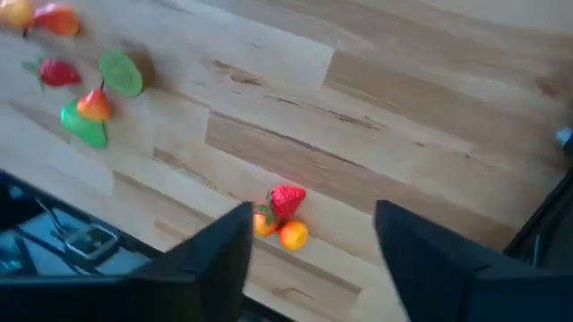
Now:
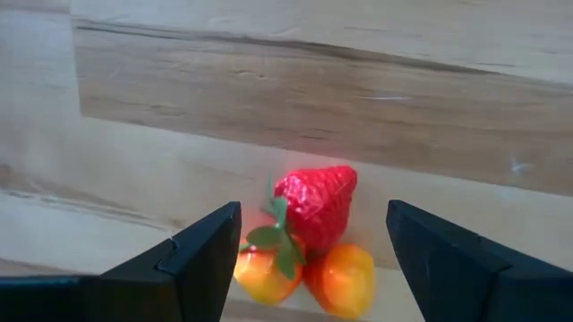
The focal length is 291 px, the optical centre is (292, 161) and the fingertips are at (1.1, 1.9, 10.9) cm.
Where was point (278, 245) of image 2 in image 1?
[267, 213]
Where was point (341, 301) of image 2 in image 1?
[286, 241]
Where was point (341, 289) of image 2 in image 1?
[287, 236]
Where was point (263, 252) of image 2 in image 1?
[261, 214]
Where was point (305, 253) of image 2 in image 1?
[279, 220]
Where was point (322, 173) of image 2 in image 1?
[291, 189]
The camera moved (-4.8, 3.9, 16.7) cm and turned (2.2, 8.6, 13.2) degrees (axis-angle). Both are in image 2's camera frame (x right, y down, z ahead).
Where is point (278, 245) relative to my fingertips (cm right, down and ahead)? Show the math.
Match in image 1: (267, 213)
Lens distortion: small
With the camera's turn undone = (267, 213) rotated by (-2.2, -8.6, -13.2) degrees = (236, 235)
Disparity in x = 236 - 278 = -42 px
Pixels from centre = 236 - 292 = -56 px
Depth = (focal length * move right - pixels from centre * move ahead) / disparity = (291 * (-4.8) - (-56) * 16.7) / (-42) = (-1396.8 - (-935.2)) / (-42) = -461.6 / (-42) = 11.0 cm
Right of the camera = (x - centre x) * depth / focal length = (278 - 292) * 11.0 / 291 = -0.5 cm
Down from the camera = (y - centre y) * depth / focal length = (245 - 161) * 11.0 / 291 = 3.2 cm
Offset = (right, down, depth) - fingertips = (-0.5, 3.2, 11.0) - (1.1, 1.9, 10.9) = (-1.6, 1.3, 0.1) cm
If I closed now, would that point be between the fingertips? maybe
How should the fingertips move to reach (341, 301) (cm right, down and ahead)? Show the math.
Match in image 1: (286, 241)
Lens distortion: small
With the camera's turn undone = (286, 241) rotated by (-2.2, -8.6, -13.2) degrees = (262, 258)
Disparity in x = 262 - 341 = -79 px
Pixels from centre = 262 - 292 = -30 px
Depth = (focal length * move right - pixels from centre * move ahead) / disparity = (291 * (-4.8) - (-30) * 16.7) / (-79) = (-1396.8 - (-501)) / (-79) = -895.8 / (-79) = 11.3 cm
Right of the camera = (x - centre x) * depth / focal length = (341 - 292) * 11.3 / 291 = 1.9 cm
Down from the camera = (y - centre y) * depth / focal length = (301 - 161) * 11.3 / 291 = 5.4 cm
Offset = (right, down, depth) - fingertips = (1.9, 5.4, 11.3) - (1.1, 1.9, 10.9) = (0.8, 3.5, 0.4) cm
If I closed now, would that point be between the fingertips? no
